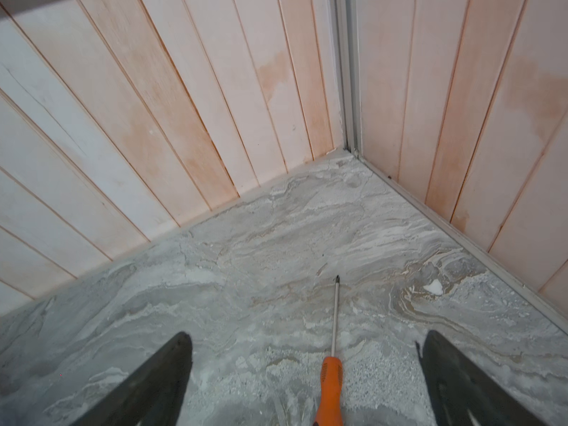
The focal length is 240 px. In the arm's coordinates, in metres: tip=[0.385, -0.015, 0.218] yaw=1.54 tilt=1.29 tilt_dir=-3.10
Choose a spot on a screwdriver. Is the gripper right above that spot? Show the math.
Screwdriver: pixel (335, 371)
Where the gripper would land: (354, 422)
Gap right in the image: about -0.012 m
Gap up in the image: about 0.036 m
Image right, in the arm's axes = (cos(yaw), sin(yaw)) = (cos(1.54), sin(1.54)) = (0.031, 1.000)
Image up, in the arm's axes = (-sin(yaw), cos(yaw)) = (-1.000, 0.031)
Move = gap right * image right + gap up * image up = -0.012 * (0.031, 1.000) + 0.036 * (-1.000, 0.031) = (-0.036, -0.011) m
Target = tip + move = (0.385, -0.015) + (-0.036, -0.011) = (0.349, -0.026) m
Length of the move = sqrt((-0.036)^2 + (-0.011)^2) = 0.038 m
Lined up (within 0.02 m)? 0.038 >= 0.02, so no
